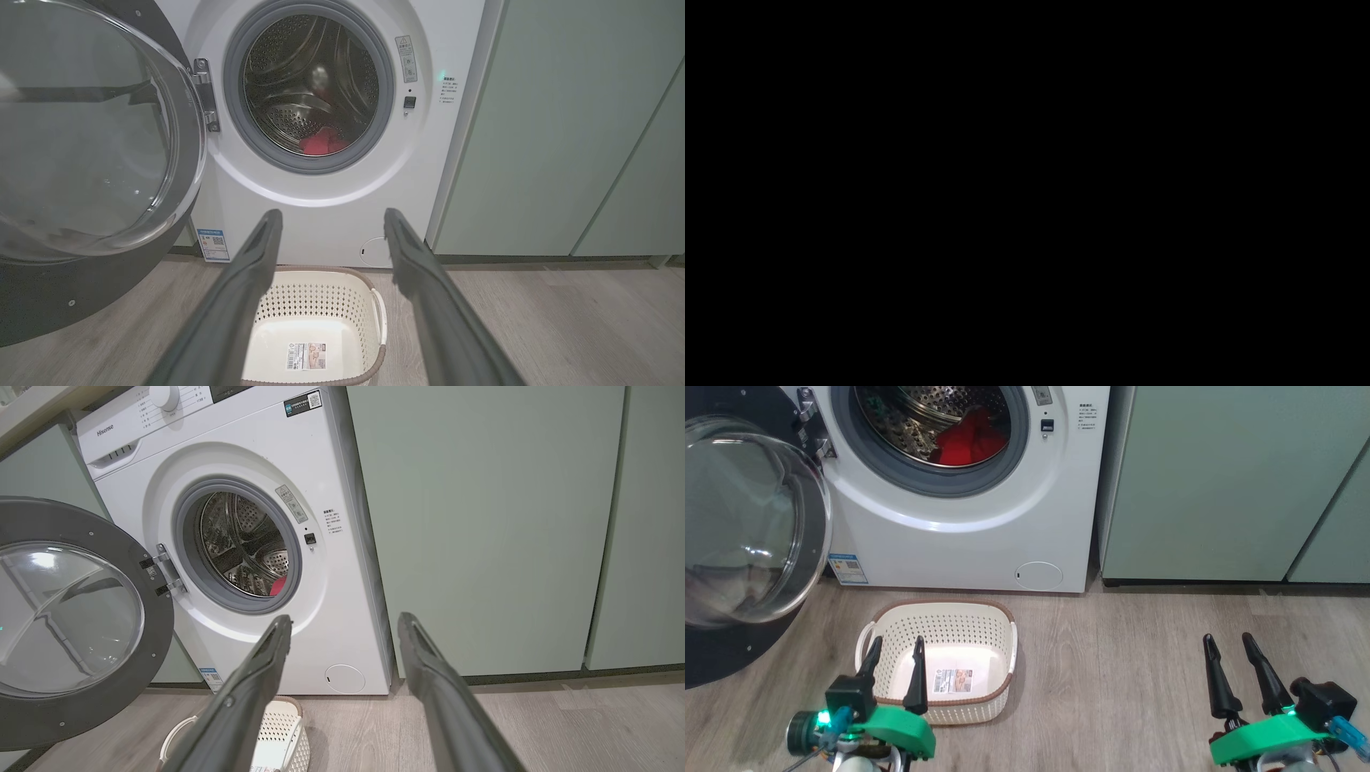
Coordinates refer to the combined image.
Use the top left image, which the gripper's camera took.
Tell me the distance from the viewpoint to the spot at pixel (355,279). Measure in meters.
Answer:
Approx. 0.579 m.
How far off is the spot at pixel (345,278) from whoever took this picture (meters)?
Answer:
Approx. 0.590 m.
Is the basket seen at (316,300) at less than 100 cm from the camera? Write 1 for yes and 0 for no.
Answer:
1
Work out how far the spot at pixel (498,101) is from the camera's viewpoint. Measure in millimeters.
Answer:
Approx. 520 mm.
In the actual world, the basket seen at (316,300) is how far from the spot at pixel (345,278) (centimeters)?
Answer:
Approx. 10.0 cm.
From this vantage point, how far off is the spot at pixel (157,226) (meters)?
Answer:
Approx. 0.341 m.
